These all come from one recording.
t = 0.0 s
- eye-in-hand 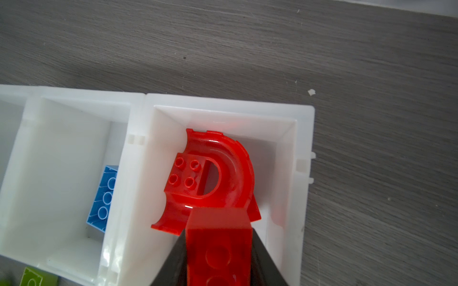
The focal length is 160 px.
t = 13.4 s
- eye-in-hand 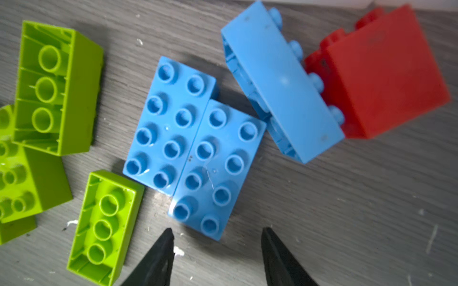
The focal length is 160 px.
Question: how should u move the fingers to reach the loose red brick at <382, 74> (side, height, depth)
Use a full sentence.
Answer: From the current fingertip position, the loose red brick at <382, 74> is reached by moving 6.4 cm to the right, 8.2 cm up and 0.4 cm forward.

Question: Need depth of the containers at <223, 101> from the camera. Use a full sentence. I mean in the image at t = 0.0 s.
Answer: The distance from the camera to the containers at <223, 101> is 11.0 cm.

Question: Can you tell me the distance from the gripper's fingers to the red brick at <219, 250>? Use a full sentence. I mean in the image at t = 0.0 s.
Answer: Distance from the claw tips to the red brick at <219, 250> is estimated at 2.0 cm.

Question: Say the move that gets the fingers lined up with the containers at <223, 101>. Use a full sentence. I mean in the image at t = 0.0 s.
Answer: The lateral and vertical move bringing the gripper in line with the containers at <223, 101> is 0.4 cm to the right and 6.2 cm up.

